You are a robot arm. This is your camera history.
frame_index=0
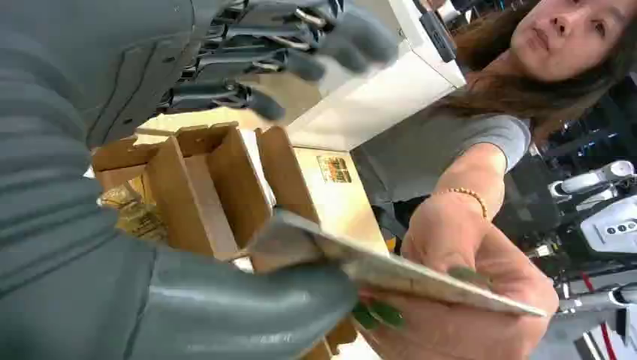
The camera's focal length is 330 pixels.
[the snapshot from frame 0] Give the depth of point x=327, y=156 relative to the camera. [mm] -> 557 mm
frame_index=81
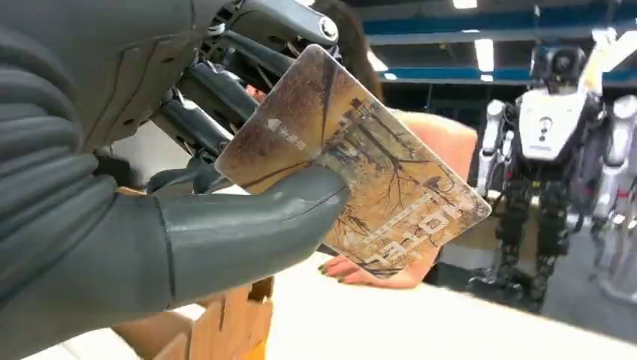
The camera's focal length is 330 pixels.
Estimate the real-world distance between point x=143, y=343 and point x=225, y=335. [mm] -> 43 mm
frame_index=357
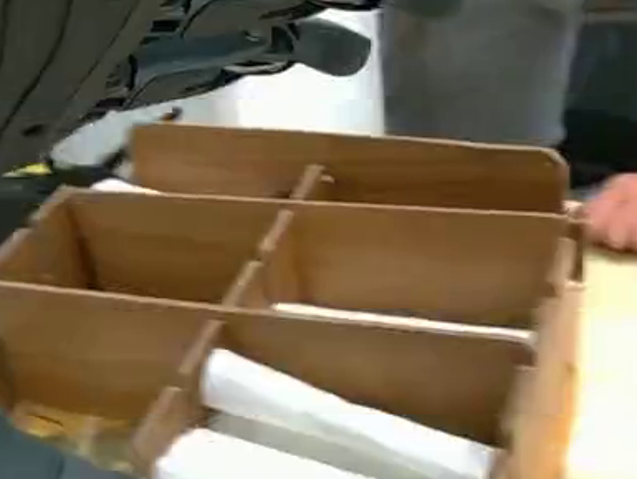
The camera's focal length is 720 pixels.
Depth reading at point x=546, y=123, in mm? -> 642 mm
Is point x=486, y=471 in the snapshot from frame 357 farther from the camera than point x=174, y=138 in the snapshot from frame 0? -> No
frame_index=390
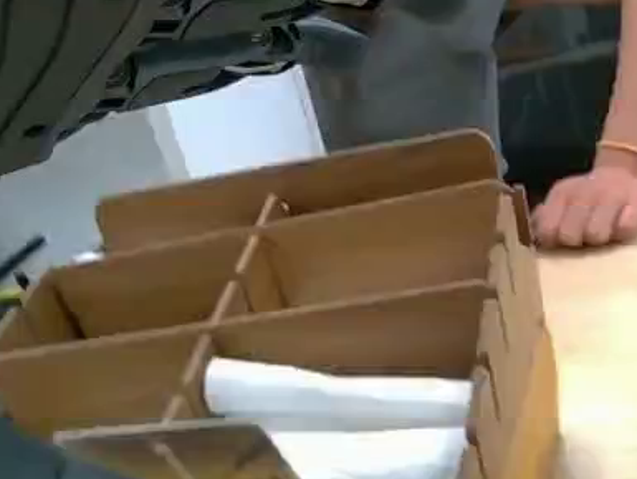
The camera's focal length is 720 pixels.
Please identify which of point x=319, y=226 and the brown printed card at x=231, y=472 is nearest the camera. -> The brown printed card at x=231, y=472
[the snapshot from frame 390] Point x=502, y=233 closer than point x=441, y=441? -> No
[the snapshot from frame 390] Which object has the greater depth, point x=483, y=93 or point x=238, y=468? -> Point x=483, y=93
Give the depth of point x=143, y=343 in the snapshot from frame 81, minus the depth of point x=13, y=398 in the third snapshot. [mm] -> -102 mm
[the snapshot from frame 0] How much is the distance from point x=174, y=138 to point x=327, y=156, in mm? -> 347 mm
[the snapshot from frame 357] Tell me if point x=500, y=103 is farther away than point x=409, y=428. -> Yes
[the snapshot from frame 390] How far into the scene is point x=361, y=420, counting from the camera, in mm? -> 200 mm
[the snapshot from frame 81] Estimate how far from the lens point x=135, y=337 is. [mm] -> 178 mm
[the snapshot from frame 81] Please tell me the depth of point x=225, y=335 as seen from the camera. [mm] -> 193 mm
